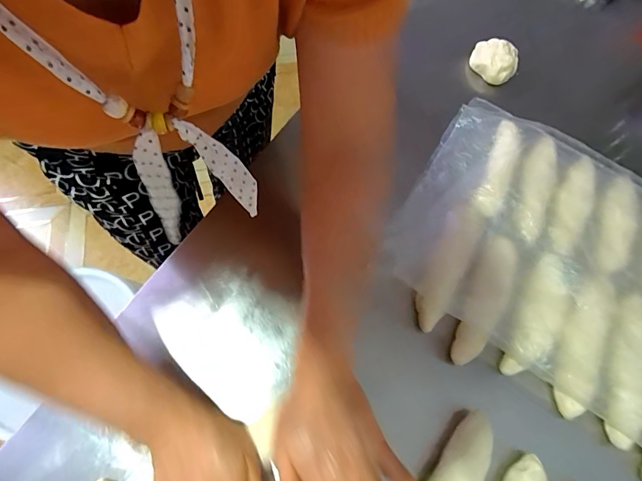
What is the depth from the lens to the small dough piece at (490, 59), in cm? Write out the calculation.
Edge pixels: (468, 62), (518, 62)
Actual size across the line of sight ≈ 8.2 cm
Size in pixels = 518 - 468 = 50 px
Focal length ≈ 370 px
Distance = focal length × actual size / size in pixels = 370 × 8.2 / 50 = 60.7 cm
